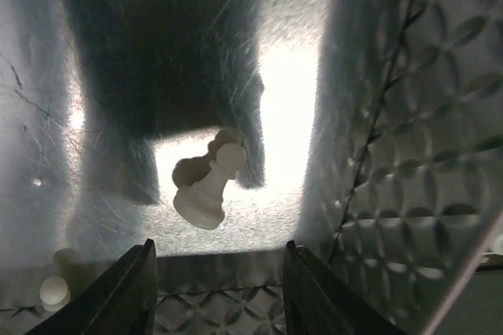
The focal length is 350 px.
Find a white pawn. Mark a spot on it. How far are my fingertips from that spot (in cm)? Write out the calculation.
Where the fingertips would meet: at (221, 263), depth ≈ 9.6 cm
White pawn: at (197, 202), depth ≈ 9.9 cm
Ahead = object depth − fingertip depth = 9.9 − 9.6 = 0.3 cm
Right of the fingertips ≈ -0.7 cm
Down from the fingertips ≈ -1.6 cm
Straight-line distance = √(ahead² + right² + down²) = √(0.3² + (-0.7)² + (-1.6)²) = 1.8 cm
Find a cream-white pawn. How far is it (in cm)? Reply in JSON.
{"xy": [54, 295], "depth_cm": 10.9}
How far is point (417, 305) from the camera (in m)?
0.09
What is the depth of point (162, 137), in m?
0.10
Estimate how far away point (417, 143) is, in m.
0.09
